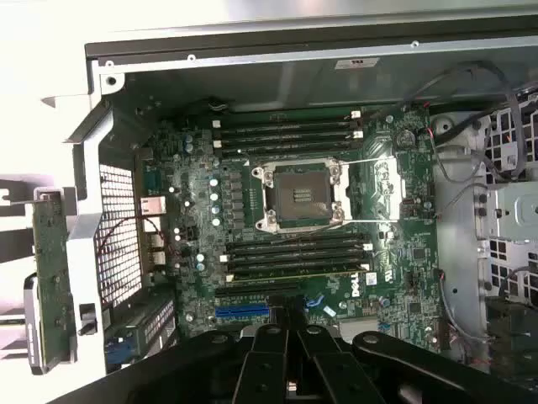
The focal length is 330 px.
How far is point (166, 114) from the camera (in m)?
0.327
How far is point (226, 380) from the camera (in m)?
0.097
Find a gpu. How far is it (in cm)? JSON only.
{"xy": [50, 279], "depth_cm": 30.1}
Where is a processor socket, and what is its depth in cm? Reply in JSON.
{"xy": [303, 194], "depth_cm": 34.9}
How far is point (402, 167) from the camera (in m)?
0.352
